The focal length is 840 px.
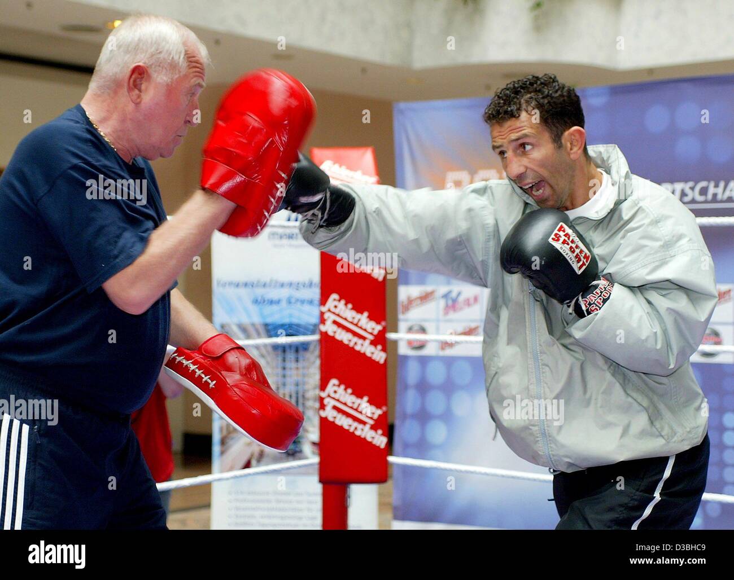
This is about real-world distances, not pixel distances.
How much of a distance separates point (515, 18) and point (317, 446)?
259 centimetres

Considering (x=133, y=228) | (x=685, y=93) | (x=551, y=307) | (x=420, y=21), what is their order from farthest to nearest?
(x=420, y=21) → (x=685, y=93) → (x=551, y=307) → (x=133, y=228)

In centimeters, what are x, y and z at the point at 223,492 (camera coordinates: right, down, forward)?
(-61, 86, 360)

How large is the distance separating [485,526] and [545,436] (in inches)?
77.6

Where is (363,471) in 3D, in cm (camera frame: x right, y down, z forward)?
(-1, 50, 231)

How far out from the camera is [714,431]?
292cm

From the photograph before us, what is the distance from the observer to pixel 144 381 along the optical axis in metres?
1.32

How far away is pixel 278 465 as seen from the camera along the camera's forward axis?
2492 millimetres

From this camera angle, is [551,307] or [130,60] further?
[551,307]

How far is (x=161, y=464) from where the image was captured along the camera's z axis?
2027 millimetres

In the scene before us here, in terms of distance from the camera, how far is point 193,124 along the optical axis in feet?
4.59

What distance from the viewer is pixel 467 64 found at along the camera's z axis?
15.6 feet

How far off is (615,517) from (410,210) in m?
0.69

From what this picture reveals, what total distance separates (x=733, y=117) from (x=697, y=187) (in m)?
0.25

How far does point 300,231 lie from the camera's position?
5.54 ft

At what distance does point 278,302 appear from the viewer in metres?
3.63

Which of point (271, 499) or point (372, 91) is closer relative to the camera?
point (271, 499)

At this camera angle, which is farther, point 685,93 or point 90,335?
point 685,93

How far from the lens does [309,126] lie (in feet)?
4.67

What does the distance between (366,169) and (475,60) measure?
259cm

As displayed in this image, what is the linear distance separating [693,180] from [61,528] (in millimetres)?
2407

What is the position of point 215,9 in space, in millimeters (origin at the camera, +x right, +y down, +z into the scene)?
(-725, -1340, 4039)

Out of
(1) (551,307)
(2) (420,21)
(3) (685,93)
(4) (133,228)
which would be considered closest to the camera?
(4) (133,228)
